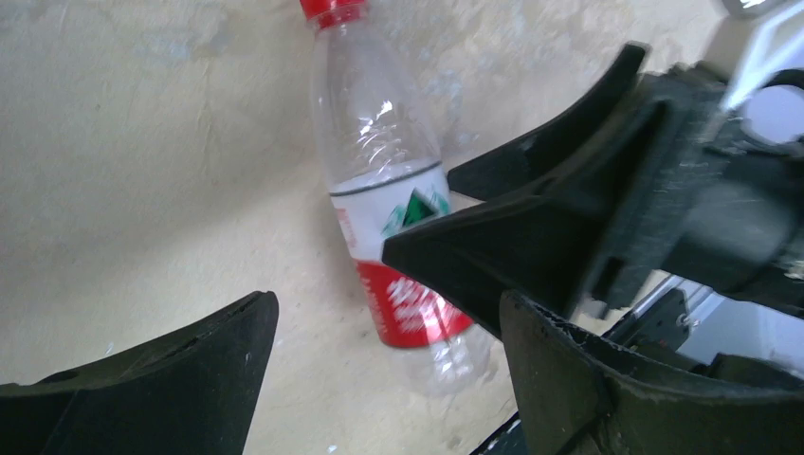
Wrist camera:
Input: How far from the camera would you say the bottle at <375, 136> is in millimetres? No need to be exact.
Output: Its depth is about 196 mm.
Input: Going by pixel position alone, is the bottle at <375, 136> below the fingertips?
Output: No.
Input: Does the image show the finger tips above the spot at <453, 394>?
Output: Yes.
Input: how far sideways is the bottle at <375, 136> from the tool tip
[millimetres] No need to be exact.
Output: Looks like 8 mm to the left.
